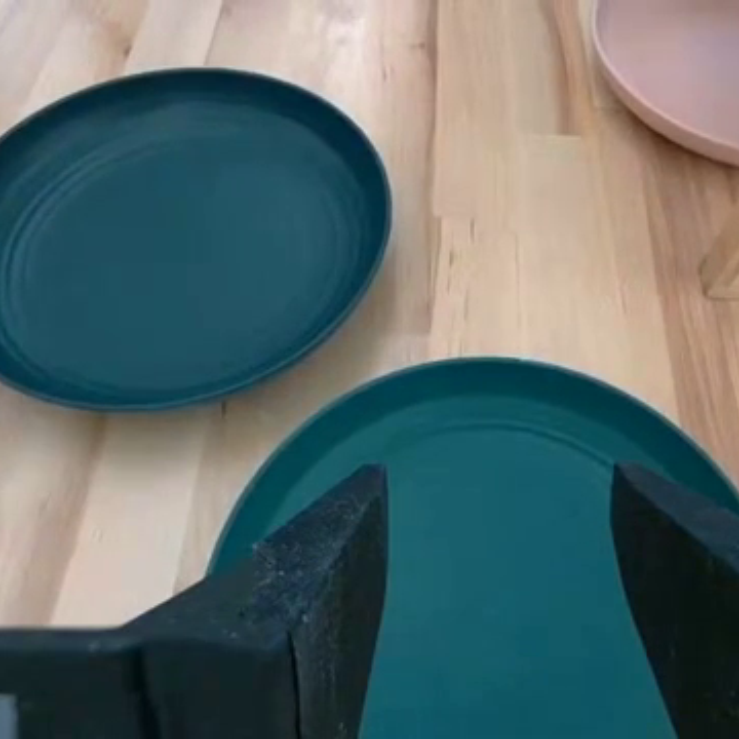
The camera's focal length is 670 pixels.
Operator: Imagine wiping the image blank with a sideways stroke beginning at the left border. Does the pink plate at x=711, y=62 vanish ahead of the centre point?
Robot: no
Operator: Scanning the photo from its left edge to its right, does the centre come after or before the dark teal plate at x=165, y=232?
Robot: after
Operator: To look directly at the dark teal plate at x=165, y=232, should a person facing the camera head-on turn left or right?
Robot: right
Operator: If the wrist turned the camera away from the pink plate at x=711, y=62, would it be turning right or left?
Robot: left
